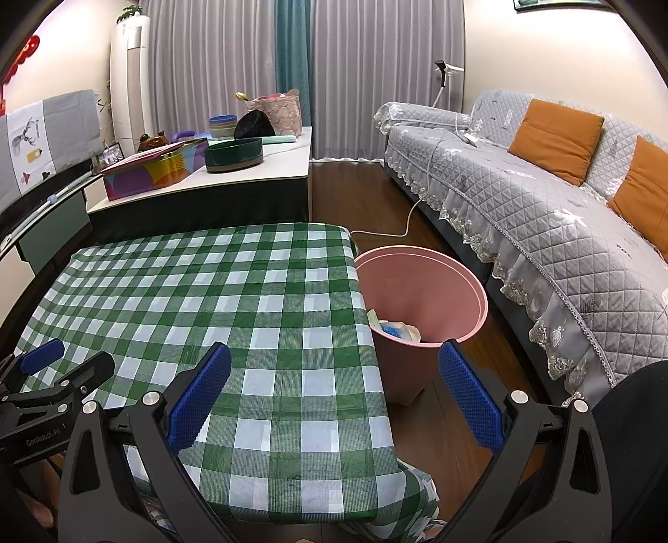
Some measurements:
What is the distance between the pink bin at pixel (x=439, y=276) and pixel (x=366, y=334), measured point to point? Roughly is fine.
27 cm
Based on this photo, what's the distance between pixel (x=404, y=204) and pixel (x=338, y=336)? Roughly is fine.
126 cm
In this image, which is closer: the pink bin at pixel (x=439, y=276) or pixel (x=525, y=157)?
The pink bin at pixel (x=439, y=276)
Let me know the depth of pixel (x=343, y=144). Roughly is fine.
214 cm
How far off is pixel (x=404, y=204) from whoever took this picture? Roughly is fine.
138 cm
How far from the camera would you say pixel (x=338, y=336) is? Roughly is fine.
28 cm
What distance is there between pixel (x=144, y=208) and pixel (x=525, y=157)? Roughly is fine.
149 cm
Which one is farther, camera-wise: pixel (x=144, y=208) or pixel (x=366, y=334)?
Pixel (x=144, y=208)
